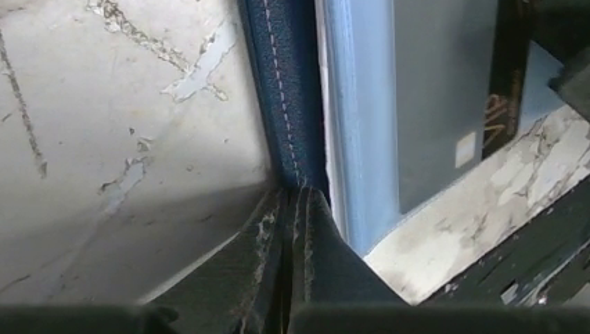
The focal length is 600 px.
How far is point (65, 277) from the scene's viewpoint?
12.2 cm

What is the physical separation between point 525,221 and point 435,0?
7.51 inches

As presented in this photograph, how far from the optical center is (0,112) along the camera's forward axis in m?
0.097

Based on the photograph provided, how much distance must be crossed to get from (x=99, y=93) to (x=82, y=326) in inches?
3.12

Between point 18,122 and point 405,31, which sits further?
point 405,31

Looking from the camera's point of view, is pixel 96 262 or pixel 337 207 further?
pixel 337 207

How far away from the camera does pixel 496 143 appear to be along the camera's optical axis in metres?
0.191

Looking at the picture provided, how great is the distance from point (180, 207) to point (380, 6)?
0.062 metres

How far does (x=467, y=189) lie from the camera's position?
9.14 inches

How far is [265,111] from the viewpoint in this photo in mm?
136

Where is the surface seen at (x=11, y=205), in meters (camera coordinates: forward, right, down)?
(0.107, -0.049, 0.007)

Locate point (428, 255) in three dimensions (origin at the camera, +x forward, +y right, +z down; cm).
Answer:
(23.6, 5.3, 3.5)

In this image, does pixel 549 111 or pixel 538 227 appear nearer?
pixel 549 111

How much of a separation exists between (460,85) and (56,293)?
0.364 ft

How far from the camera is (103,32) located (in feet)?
0.334

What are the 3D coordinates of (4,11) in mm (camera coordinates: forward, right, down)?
(90, -43, -23)

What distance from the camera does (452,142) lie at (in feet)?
0.566

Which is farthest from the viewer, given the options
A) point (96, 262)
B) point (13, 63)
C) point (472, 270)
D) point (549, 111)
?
point (472, 270)

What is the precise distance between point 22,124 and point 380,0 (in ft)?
0.244

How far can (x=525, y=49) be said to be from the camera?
17.4 cm

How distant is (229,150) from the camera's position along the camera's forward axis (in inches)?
5.32

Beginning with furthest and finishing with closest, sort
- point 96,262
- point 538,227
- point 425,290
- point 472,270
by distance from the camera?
point 538,227 > point 472,270 > point 425,290 > point 96,262

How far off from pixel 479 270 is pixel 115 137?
0.220 m
